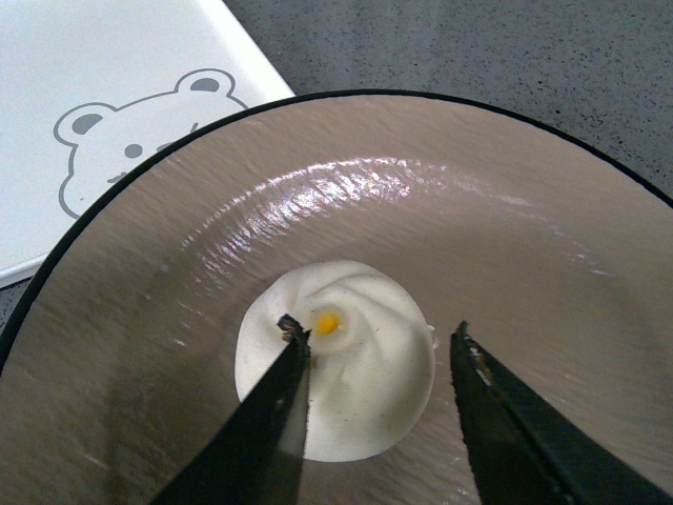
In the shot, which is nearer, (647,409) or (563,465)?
(563,465)

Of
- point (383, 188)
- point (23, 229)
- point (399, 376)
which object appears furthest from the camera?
point (23, 229)

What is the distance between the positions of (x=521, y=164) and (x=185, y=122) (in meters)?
0.18

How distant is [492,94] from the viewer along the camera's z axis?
25.3cm

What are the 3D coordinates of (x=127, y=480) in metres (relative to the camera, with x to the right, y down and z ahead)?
(-0.055, 0.058, 0.109)

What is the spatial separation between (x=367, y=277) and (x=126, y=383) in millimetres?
77

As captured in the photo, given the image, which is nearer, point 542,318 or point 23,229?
point 542,318

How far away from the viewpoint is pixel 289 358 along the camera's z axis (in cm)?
8.4

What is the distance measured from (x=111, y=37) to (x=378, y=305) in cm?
30.3

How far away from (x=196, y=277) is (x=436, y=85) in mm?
193

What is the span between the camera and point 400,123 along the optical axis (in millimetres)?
167

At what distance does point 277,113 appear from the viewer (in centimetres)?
16.3

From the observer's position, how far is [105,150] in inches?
9.06

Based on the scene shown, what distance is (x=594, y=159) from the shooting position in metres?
0.15

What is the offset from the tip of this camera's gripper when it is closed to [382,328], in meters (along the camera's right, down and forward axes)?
(0.003, -0.004, 0.004)

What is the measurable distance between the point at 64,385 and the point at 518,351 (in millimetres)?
139

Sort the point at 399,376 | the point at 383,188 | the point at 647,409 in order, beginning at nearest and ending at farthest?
the point at 399,376 < the point at 647,409 < the point at 383,188

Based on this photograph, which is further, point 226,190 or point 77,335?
point 226,190

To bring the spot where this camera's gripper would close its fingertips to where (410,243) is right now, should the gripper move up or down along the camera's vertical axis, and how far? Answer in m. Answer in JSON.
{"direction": "up", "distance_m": 0.027}

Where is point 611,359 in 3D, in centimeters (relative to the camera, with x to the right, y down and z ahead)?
(8.8, 3.2, 13.3)

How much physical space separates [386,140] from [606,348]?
4.21 inches

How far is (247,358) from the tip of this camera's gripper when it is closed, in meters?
0.04

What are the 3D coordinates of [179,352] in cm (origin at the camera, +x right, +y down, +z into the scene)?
(-5.0, 3.0, 13.3)

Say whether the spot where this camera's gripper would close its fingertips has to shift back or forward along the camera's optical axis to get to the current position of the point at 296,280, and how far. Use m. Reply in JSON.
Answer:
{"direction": "forward", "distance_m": 0.021}

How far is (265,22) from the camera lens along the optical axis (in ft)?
0.96

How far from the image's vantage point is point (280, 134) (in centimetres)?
16.2

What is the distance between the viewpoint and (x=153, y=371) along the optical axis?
127 millimetres
